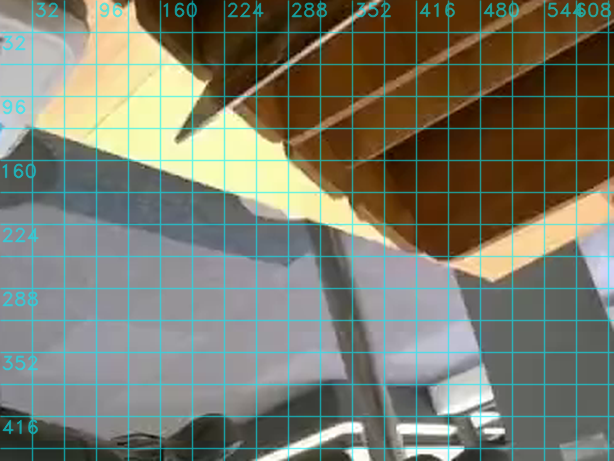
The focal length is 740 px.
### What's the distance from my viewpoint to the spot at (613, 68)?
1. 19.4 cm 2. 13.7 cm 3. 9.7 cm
1.

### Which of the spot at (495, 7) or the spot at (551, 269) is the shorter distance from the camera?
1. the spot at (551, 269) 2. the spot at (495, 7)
2.

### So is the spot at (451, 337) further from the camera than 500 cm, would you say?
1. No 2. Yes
1.

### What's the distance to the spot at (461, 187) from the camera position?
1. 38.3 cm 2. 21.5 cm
2.

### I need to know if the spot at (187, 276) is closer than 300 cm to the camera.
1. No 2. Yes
2.

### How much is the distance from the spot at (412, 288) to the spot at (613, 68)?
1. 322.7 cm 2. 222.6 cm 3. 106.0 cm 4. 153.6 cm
2.

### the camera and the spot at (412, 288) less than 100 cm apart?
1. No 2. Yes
1.

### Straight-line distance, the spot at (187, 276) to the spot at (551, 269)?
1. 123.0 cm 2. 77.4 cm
1.

